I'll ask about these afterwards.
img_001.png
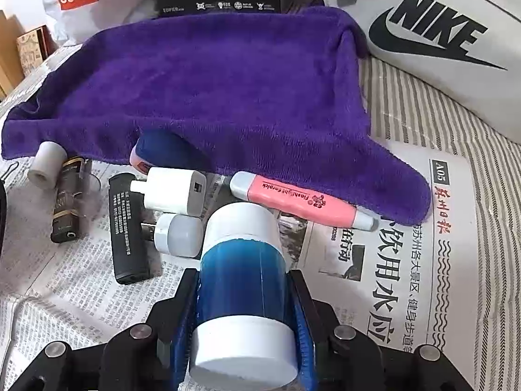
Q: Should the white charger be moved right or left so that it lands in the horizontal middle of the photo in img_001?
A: right
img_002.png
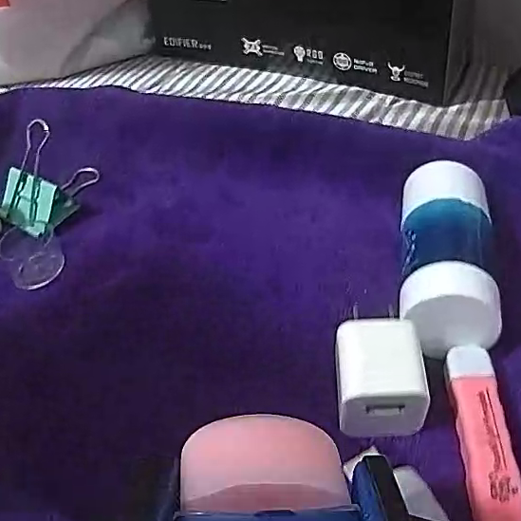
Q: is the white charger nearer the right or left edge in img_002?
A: right
